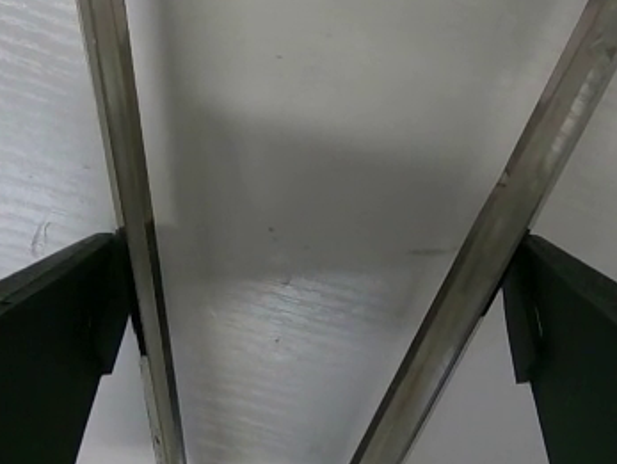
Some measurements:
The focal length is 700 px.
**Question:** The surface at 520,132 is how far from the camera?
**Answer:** The camera is separated from the surface at 520,132 by 0.147 metres.

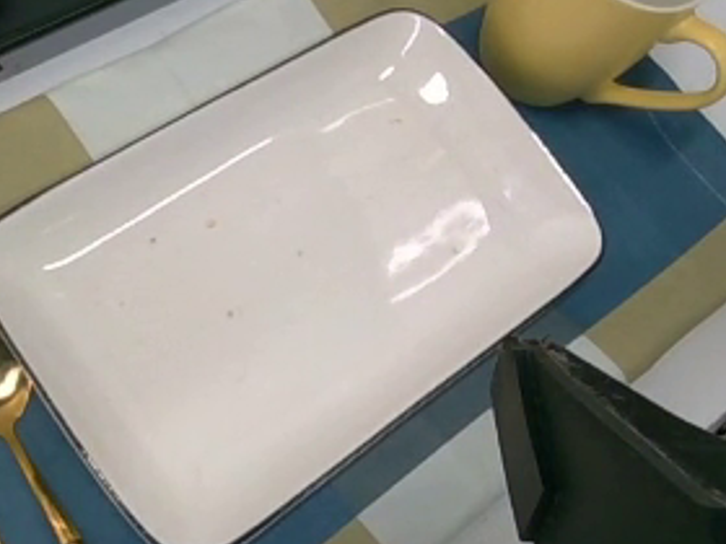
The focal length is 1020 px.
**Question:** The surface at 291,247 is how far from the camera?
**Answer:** The camera is separated from the surface at 291,247 by 0.437 metres.

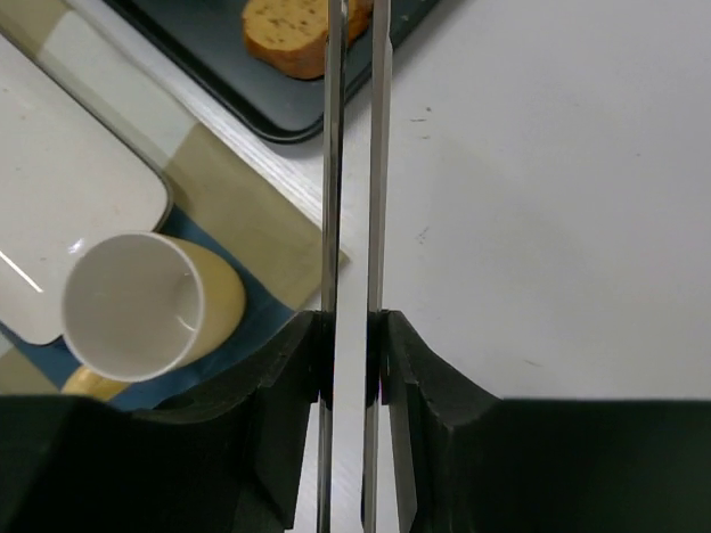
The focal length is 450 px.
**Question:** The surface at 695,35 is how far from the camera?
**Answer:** The camera is separated from the surface at 695,35 by 0.319 metres.

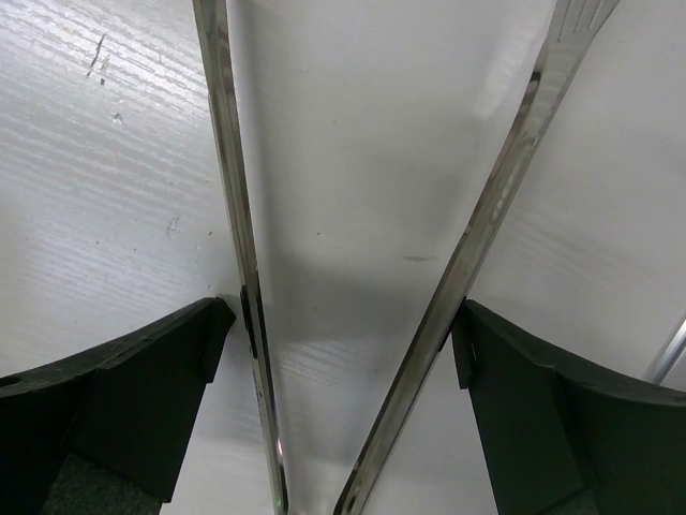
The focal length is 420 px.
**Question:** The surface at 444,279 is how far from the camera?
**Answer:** The camera is separated from the surface at 444,279 by 0.154 metres.

